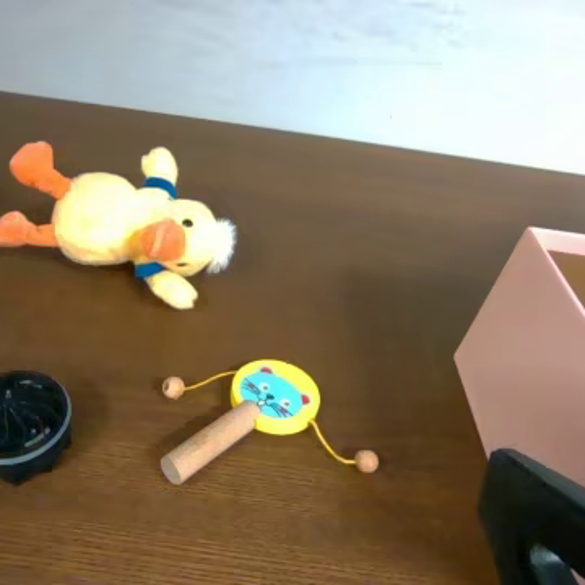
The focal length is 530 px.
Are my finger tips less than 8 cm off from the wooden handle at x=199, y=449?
no
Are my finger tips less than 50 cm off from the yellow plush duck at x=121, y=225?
yes
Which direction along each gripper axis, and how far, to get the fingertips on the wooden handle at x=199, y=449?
1.7 cm to the left, then 10.5 cm down, then 12.2 cm forward
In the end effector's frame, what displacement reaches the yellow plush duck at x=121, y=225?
7.3 cm to the left, then 3.7 cm down, then 25.1 cm forward
